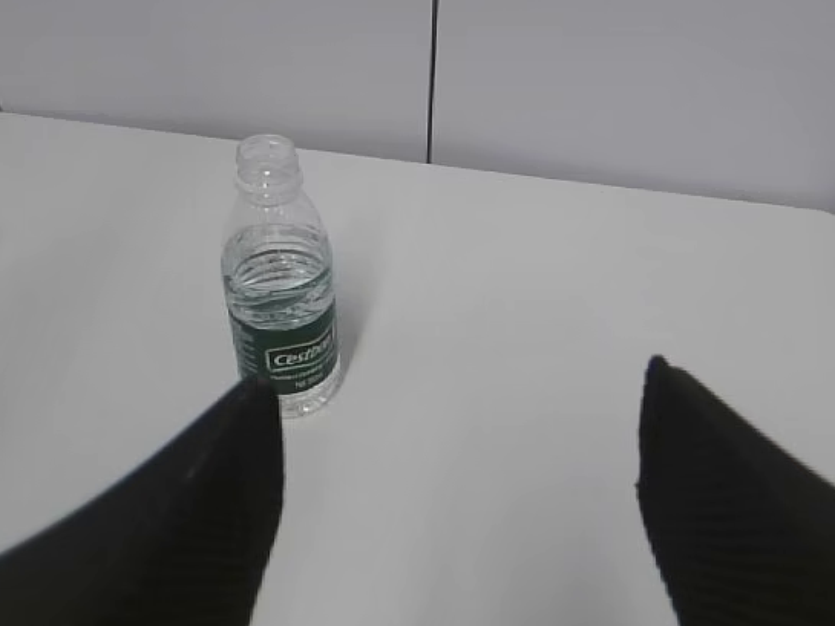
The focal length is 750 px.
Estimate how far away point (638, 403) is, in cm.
49.1
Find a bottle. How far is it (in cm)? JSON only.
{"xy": [284, 290], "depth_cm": 40.2}
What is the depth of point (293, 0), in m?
0.627
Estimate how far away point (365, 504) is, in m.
0.422
